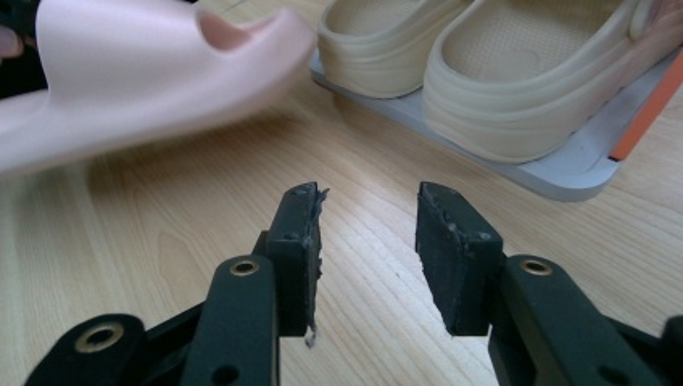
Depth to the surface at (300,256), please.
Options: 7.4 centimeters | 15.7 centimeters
7.4 centimeters
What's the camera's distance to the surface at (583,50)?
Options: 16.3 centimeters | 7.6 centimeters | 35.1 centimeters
16.3 centimeters
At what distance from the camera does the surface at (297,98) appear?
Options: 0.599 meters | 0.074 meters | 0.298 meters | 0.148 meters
0.298 meters
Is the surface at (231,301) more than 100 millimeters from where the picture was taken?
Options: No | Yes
No
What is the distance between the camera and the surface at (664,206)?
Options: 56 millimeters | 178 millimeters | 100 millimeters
178 millimeters
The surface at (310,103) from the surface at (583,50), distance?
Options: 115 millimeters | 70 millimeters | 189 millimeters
189 millimeters
